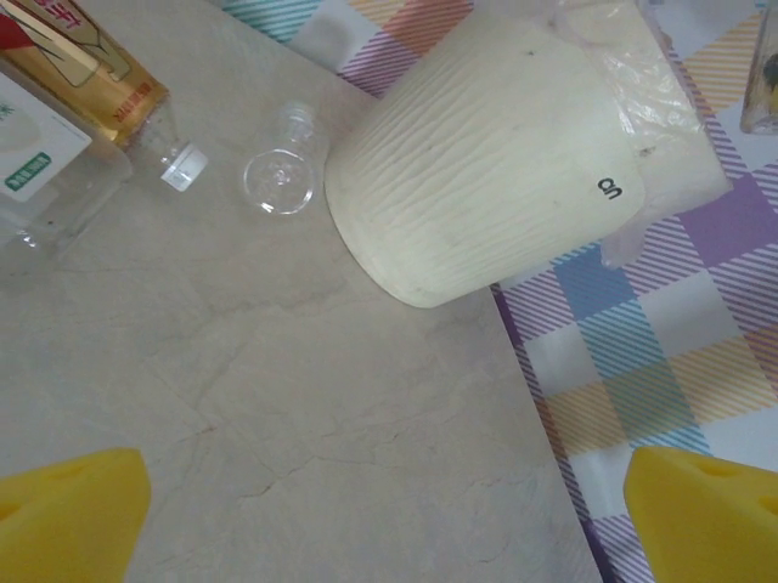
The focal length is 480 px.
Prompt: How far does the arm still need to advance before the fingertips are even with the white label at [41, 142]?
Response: 177 mm.

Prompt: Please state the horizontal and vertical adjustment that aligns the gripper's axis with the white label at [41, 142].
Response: Left 170 mm and up 37 mm.

